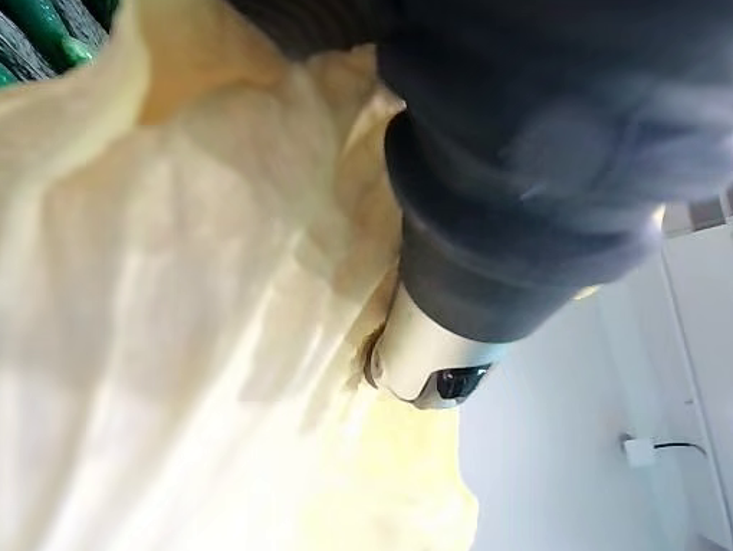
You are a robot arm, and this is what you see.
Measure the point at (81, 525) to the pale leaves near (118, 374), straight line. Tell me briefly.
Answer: 3.9 cm or so.
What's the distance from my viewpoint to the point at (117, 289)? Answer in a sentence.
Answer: It's 11.2 cm away.
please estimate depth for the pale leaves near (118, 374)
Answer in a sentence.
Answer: The depth is 11.3 cm.
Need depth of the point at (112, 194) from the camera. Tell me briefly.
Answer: Maybe 11.2 cm.
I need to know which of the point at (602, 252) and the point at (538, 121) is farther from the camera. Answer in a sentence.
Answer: The point at (602, 252) sits farther back.
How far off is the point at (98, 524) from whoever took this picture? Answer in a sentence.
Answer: I'd estimate 11.1 cm.
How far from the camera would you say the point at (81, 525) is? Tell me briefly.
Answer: Around 10.9 cm.
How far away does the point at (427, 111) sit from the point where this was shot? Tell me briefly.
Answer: 7.1 cm from the camera.
